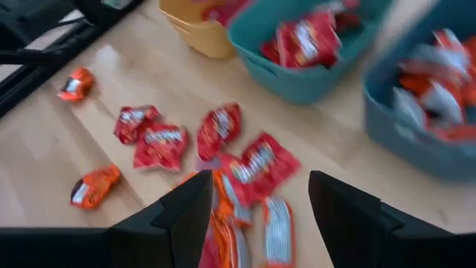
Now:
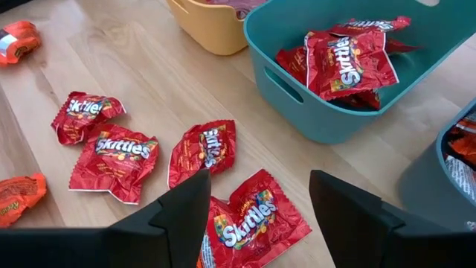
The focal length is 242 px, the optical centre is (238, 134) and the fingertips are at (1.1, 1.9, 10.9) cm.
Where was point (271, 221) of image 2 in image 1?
[272, 163]
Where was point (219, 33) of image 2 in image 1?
[216, 42]
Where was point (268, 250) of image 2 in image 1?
[272, 182]
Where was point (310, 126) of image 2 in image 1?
[290, 92]
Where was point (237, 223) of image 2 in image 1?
[248, 168]
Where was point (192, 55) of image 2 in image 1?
[199, 63]
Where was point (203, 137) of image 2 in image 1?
[216, 118]
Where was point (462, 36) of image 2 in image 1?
out of view
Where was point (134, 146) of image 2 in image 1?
[170, 134]
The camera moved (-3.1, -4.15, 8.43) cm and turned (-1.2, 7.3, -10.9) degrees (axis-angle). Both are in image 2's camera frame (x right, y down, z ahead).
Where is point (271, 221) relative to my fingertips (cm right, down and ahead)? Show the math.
In image 1: (272, 163)
Lens distortion: small
Corrected for the turn = (272, 163) rotated by (1.2, -7.3, 10.9) degrees = (236, 161)
Shift in y = 161 - 221 = -60 px
Pixels from centre = 161 - 134 = 27 px
Depth = (focal length * move down - pixels from centre * move ahead) / shift = (242 * (-4.15) - 27 * 8.43) / (-60) = (-1004.3 - 227.61) / (-60) = -1231.91 / (-60) = 20.5 cm
Right of the camera = (x - centre x) * depth / focal length = (271 - 238) * 20.5 / 242 = 2.8 cm
Down from the camera = (y - centre y) * depth / focal length = (221 - 134) * 20.5 / 242 = 7.4 cm
From the fingertips = (right, down, depth) - fingertips = (2.8, 7.4, 20.5) - (1.1, 1.9, 10.9) = (1.7, 5.5, 9.6) cm
If I closed now, would that point be between the fingertips? no
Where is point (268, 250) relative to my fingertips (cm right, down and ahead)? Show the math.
In image 1: (272, 182)
Lens distortion: small
Corrected for the turn = (272, 182) rotated by (1.2, -7.3, 10.9) degrees = (232, 179)
Shift in y = 179 - 250 = -71 px
Pixels from centre = 179 - 134 = 45 px
Depth = (focal length * move down - pixels from centre * move ahead) / shift = (242 * (-4.15) - 45 * 8.43) / (-71) = (-1004.3 - 379.35) / (-71) = -1383.65 / (-71) = 19.5 cm
Right of the camera = (x - centre x) * depth / focal length = (268 - 238) * 19.5 / 242 = 2.4 cm
Down from the camera = (y - centre y) * depth / focal length = (250 - 134) * 19.5 / 242 = 9.3 cm
From the fingertips = (right, down, depth) - fingertips = (2.4, 9.3, 19.5) - (1.1, 1.9, 10.9) = (1.3, 7.4, 8.6) cm
If I closed now, would that point be between the fingertips? no
